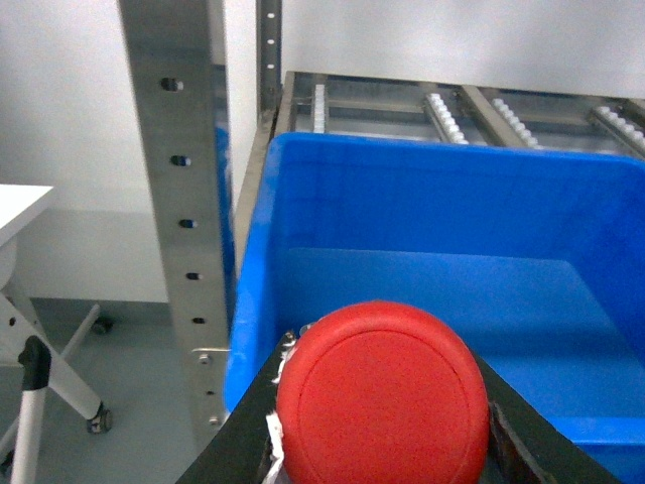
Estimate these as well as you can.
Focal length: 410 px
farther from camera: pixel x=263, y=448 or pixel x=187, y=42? Pixel x=187, y=42.
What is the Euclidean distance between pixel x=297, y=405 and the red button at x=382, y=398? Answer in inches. 0.5 inches.
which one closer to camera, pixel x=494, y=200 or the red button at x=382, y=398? The red button at x=382, y=398.
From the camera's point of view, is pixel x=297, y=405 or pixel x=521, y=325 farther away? Pixel x=521, y=325.
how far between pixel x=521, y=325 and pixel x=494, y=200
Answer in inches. 5.9 inches.
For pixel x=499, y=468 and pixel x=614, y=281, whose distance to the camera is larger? Pixel x=614, y=281.
